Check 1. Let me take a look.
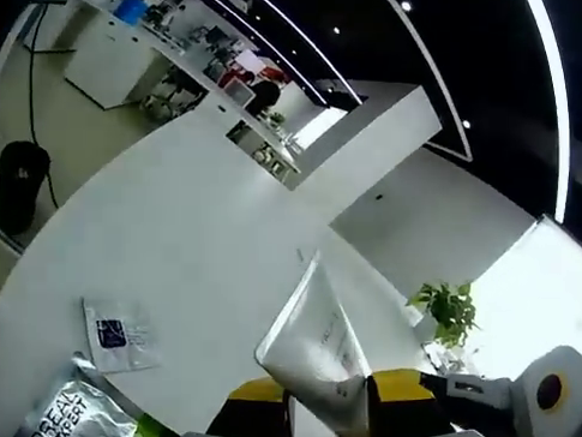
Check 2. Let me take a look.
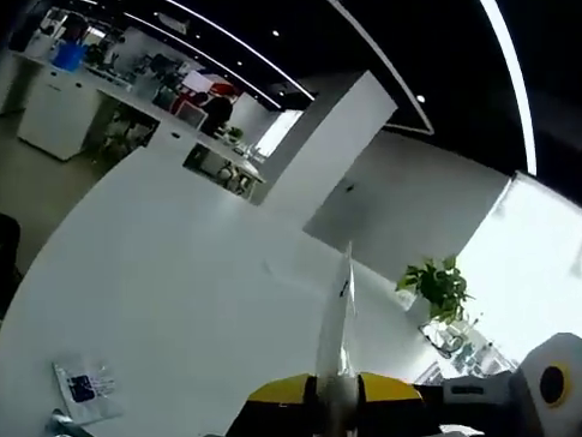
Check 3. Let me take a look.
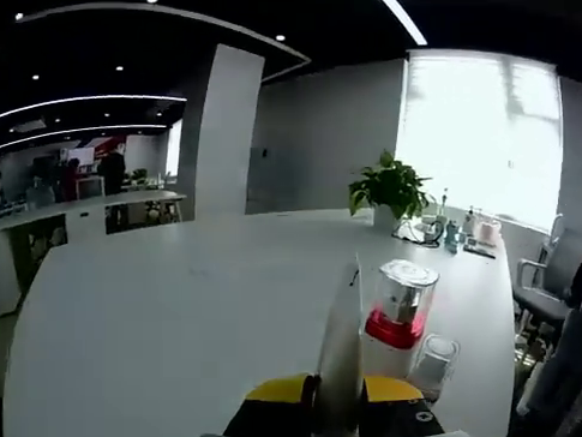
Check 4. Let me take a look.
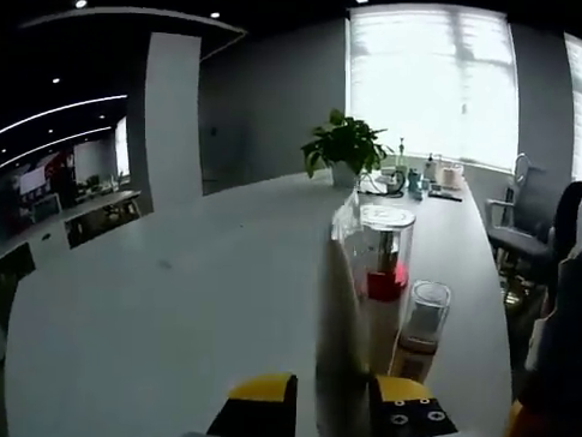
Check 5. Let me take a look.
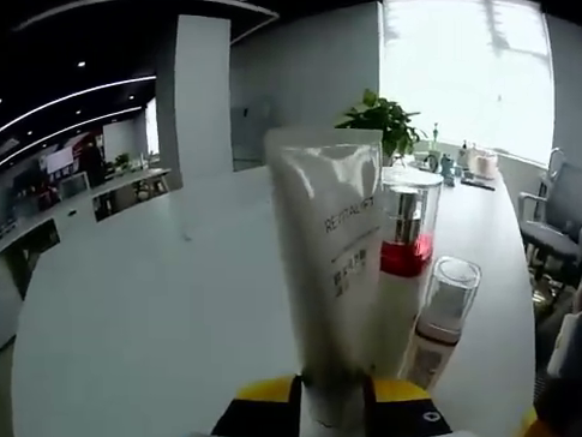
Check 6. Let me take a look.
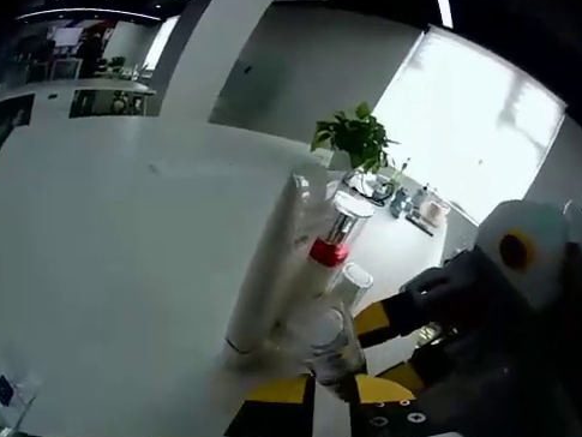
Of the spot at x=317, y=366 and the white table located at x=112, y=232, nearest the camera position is the spot at x=317, y=366.
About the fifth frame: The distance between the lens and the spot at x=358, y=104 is 114 cm.
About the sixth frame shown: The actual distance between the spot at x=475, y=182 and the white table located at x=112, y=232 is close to 261 cm.
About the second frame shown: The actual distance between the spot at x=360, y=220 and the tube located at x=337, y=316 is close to 323 cm.
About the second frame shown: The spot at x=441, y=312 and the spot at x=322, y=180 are 217 cm apart.
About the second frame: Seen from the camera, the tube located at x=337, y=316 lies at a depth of 11 cm.
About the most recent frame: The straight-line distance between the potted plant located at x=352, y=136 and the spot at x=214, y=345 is 107 cm.
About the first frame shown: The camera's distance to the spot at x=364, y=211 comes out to 352 cm.
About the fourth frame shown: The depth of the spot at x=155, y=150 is 228 cm.
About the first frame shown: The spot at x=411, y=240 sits 279 cm from the camera.
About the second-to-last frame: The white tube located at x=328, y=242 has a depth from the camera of 8 cm.
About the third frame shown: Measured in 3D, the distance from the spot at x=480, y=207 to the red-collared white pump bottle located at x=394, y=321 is 241 cm.
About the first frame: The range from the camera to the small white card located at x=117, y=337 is 15 cm.
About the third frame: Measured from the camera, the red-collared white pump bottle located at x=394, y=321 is 14 cm away.
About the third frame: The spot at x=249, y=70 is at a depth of 259 cm.
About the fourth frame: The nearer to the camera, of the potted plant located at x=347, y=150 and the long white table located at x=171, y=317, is the long white table.
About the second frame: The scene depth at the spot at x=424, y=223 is 257 cm.
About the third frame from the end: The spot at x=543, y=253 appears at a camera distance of 92 cm.
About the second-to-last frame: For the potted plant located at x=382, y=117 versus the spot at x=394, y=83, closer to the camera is the potted plant located at x=382, y=117.
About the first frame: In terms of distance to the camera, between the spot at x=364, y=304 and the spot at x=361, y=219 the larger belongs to the spot at x=361, y=219.
